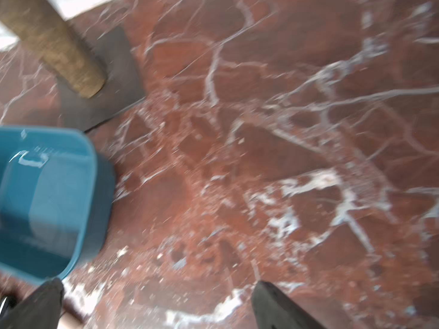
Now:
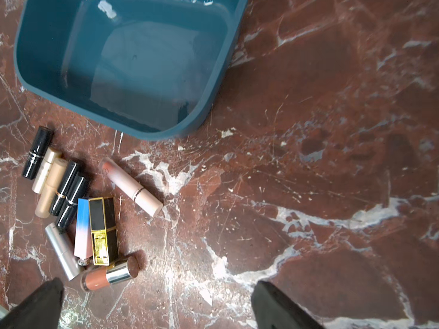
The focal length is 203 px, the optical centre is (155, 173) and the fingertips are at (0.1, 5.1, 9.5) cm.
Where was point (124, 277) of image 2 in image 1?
out of view
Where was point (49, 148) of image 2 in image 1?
out of view
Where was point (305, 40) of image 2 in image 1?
[158, 178]
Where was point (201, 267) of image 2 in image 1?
out of view
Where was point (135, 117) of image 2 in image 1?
[54, 249]
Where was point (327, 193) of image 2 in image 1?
[195, 292]
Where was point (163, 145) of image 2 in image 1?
[78, 268]
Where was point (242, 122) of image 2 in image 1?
[131, 241]
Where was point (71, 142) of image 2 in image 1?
[5, 275]
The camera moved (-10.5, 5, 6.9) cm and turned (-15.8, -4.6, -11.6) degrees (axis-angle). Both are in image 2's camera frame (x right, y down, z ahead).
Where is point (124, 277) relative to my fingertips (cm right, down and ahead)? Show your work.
In image 1: out of view, so can't triangulate
Depth by eye ≈ 23.0 cm
Right of the camera ≈ -3.6 cm
Down from the camera ≈ 11.1 cm
From the fingertips = (right, down, depth) - fingertips = (-3.6, 11.1, 23.0) - (0.1, 5.1, 9.5) = (-3.7, 6.0, 13.5) cm
Is that point where the fingertips would close? no
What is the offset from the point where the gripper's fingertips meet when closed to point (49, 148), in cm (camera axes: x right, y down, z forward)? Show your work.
In image 1: out of view, so can't triangulate
Depth by eye ≈ 28.6 cm
Right of the camera ≈ -15.0 cm
Down from the camera ≈ -3.3 cm
From the fingertips = (right, down, depth) - fingertips = (-15.0, -3.3, 28.6) - (0.1, 5.1, 9.5) = (-15.1, -8.4, 19.1) cm
Is that point where the fingertips would close? no
